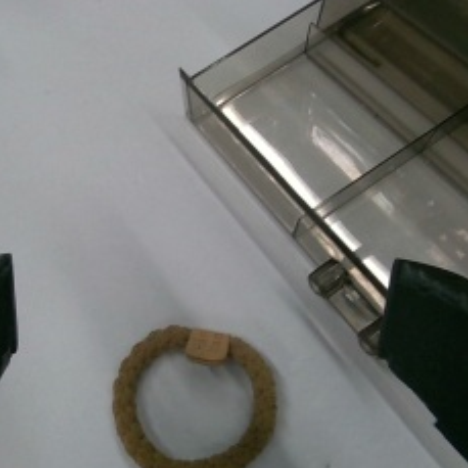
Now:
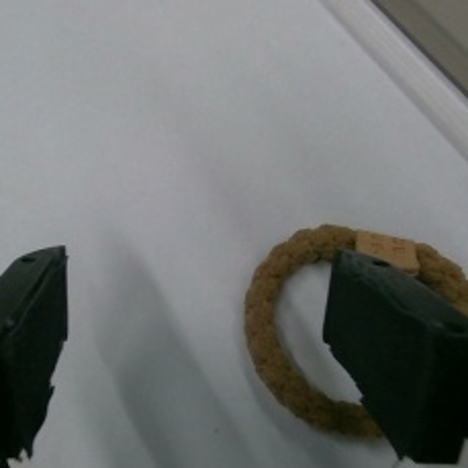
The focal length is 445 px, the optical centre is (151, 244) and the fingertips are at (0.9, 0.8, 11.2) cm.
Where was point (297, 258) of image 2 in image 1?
[150, 353]
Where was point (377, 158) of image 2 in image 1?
[211, 269]
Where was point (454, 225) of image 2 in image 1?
[264, 318]
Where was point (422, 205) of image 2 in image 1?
[242, 304]
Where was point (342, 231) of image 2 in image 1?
[181, 331]
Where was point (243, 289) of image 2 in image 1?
[112, 378]
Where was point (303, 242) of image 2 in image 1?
[154, 340]
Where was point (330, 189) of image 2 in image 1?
[177, 296]
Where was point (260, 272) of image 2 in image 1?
[123, 366]
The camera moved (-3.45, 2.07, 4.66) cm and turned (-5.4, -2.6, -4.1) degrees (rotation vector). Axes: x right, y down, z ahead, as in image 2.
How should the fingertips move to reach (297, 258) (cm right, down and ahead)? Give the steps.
In image 1: (150, 353)
Lens distortion: small
Corrected for the turn = (150, 353) rotated by (5.4, 2.6, 4.1) degrees = (164, 310)
Shift in x = 164 - 297 = -133 px
Pixels from centre = 164 - 151 = 13 px
Depth = (focal length × move right - pixels from centre × move ahead) / shift = (445 × (-3.45) - 13 × 4.66) / (-133) = (-1535.25 - 60.58) / (-133) = -1595.83 / (-133) = 12.0 cm
Right of the camera = (x - centre x) × depth / focal length = (297 - 151) × 12.0 / 445 = 3.9 cm
Down from the camera = (y - centre y) × depth / focal length = (258 - 244) × 12.0 / 445 = 0.4 cm
From the fingertips = (right, down, depth) - fingertips = (3.9, 0.4, 12.0) - (0.9, 0.8, 11.2) = (3.0, -0.4, 0.8) cm
Between the fingers? maybe
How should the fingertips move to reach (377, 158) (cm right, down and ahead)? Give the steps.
In image 1: (211, 269)
Lens distortion: small
Corrected for the turn = (211, 269) rotated by (5.4, 2.6, 4.1) degrees = (231, 232)
Shift in x = 231 - 377 = -146 px
Pixels from centre = 231 - 151 = 80 px
Depth = (focal length × move right - pixels from centre × move ahead) / shift = (445 × (-3.45) - 80 × 4.66) / (-146) = (-1535.25 - 372.8) / (-146) = -1908.05 / (-146) = 13.1 cm
Right of the camera = (x - centre x) × depth / focal length = (377 - 151) × 13.1 / 445 = 6.7 cm
Down from the camera = (y - centre y) × depth / focal length = (158 - 244) × 13.1 / 445 = -2.5 cm
From the fingertips = (right, down, depth) - fingertips = (6.7, -2.5, 13.1) - (0.9, 0.8, 11.2) = (5.8, -3.3, 1.9) cm
Between the fingers? no
